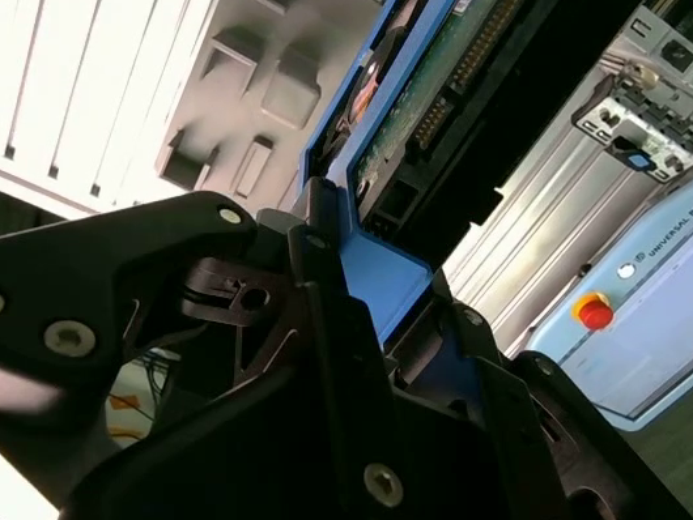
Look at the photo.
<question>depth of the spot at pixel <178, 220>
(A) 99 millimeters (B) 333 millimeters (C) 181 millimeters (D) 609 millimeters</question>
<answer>(A)</answer>
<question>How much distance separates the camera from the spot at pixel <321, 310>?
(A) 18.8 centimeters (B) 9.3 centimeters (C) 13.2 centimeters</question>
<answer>(B)</answer>
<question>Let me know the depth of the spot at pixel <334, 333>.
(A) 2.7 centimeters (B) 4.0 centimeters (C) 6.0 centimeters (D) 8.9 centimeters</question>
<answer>(D)</answer>
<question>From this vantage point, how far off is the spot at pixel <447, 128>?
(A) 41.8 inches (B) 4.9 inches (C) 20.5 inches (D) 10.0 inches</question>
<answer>(B)</answer>
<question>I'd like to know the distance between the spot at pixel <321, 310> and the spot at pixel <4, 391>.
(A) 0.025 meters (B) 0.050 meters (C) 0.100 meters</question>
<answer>(B)</answer>
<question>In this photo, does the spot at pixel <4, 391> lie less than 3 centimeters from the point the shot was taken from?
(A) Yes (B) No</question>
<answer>(B)</answer>
